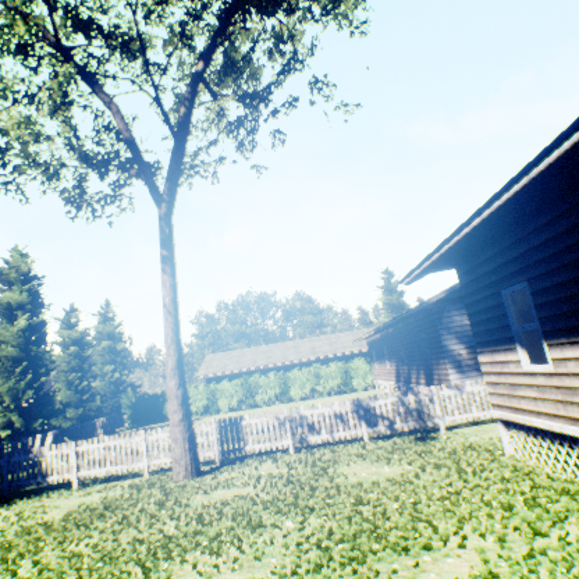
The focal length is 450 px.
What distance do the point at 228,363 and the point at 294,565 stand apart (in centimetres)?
3918

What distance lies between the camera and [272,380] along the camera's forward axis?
40379 millimetres

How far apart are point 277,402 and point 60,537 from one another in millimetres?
35152

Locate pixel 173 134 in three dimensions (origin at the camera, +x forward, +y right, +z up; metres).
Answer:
(14.40, -3.92, 5.18)

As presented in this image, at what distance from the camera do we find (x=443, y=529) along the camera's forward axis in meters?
6.63

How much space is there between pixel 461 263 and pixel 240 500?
24.4ft

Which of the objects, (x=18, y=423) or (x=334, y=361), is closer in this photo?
(x=18, y=423)

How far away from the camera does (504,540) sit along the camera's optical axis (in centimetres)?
605

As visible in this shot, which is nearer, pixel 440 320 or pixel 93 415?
pixel 440 320

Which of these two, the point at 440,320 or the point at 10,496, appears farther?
the point at 440,320

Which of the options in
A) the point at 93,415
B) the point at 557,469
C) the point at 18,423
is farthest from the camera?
the point at 93,415

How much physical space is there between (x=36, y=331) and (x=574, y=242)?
105ft

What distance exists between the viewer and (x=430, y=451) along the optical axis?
11930 mm

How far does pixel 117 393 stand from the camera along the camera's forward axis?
4241 centimetres

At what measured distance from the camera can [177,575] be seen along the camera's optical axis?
6.49 metres

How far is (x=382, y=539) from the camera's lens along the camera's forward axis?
676cm

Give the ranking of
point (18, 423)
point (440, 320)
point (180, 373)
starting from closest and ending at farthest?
1. point (180, 373)
2. point (440, 320)
3. point (18, 423)

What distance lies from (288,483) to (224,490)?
5.51 ft

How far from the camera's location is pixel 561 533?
614 cm

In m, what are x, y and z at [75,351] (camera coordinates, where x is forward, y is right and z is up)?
(34.85, -17.21, -4.94)

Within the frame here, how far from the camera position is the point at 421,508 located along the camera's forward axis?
7.85 meters

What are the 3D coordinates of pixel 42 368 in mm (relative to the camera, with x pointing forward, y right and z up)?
(28263, -16182, -5108)

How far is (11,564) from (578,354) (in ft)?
33.2
